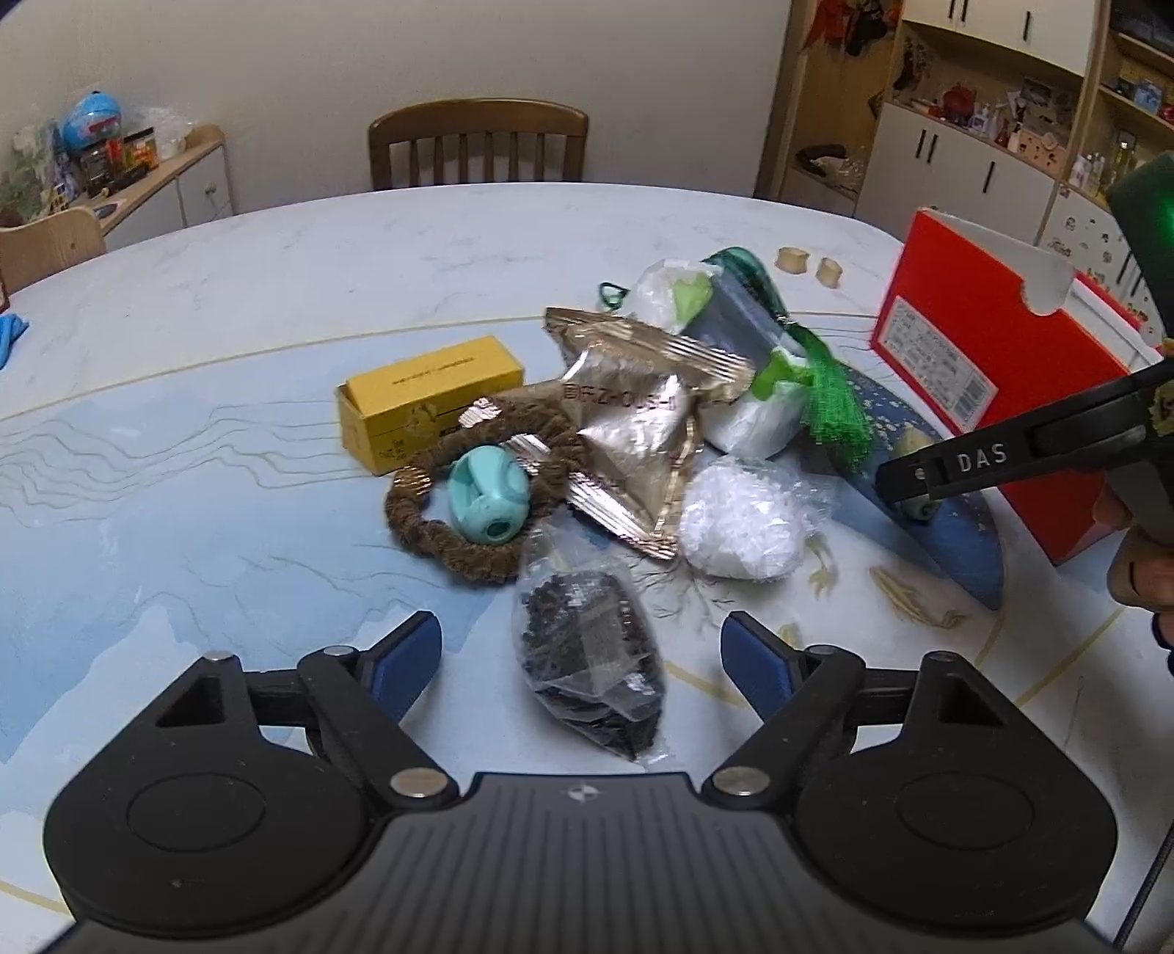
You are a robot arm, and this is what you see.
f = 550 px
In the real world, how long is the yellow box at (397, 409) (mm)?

~79 mm

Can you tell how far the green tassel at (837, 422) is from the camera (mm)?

~211 mm

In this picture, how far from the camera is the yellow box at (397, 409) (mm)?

~198 mm

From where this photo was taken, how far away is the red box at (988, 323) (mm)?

~235 mm

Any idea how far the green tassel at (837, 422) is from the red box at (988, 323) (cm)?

~14.1 cm

